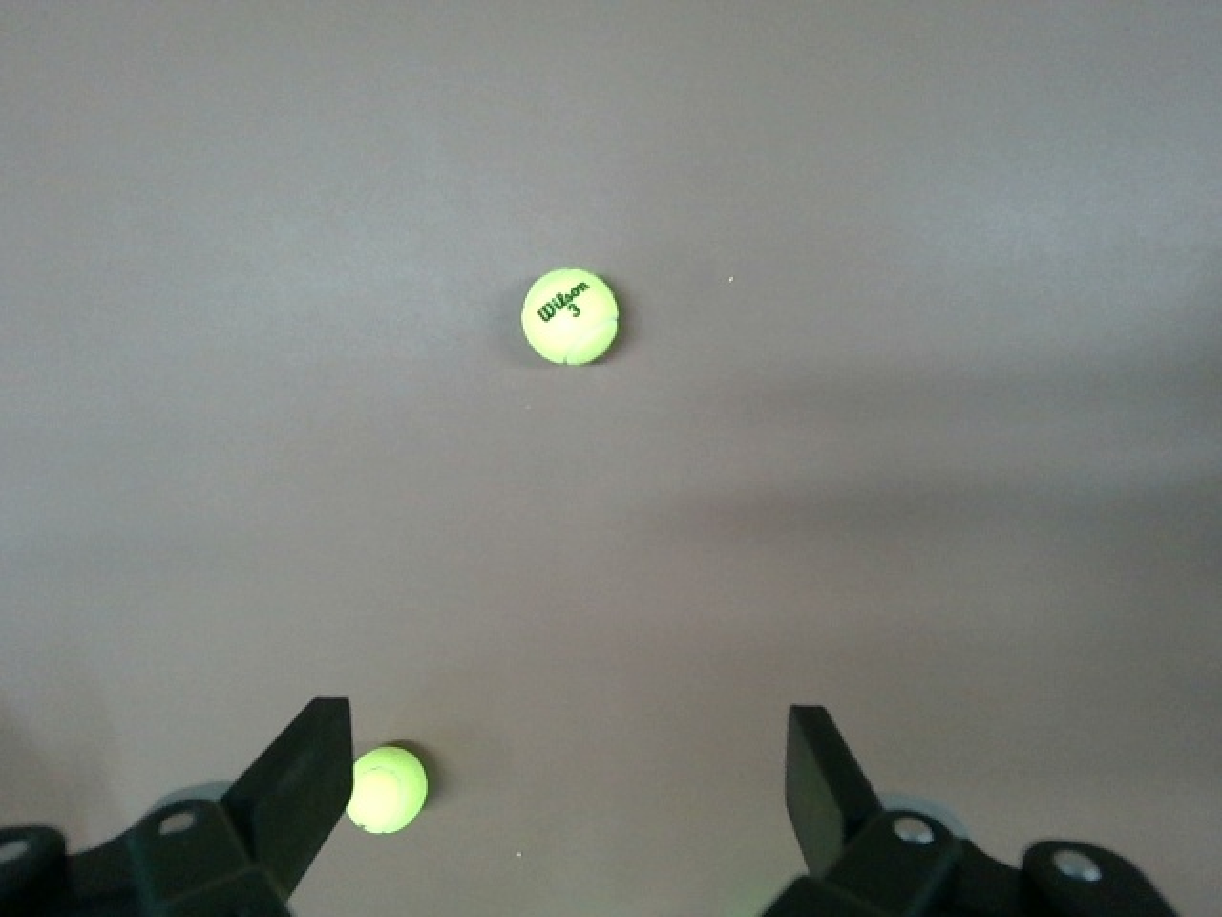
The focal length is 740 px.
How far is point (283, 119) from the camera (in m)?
0.548
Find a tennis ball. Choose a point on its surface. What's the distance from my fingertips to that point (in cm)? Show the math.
Where the fingertips would meet: pixel (570, 746), depth: about 16.4 cm
Tennis ball: pixel (569, 314), depth: about 50.7 cm
Ahead = object depth - fingertip depth = 50.7 - 16.4 = 34.3 cm
Right of the fingertips: about -2.2 cm
Down from the fingertips: about -16.7 cm
Distance = sqrt(ahead^2 + right^2 + down^2) = sqrt(34.3^2 + (-2.2)^2 + (-16.7)^2) = 38.2 cm
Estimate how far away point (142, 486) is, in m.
0.607
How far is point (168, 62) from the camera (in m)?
0.543
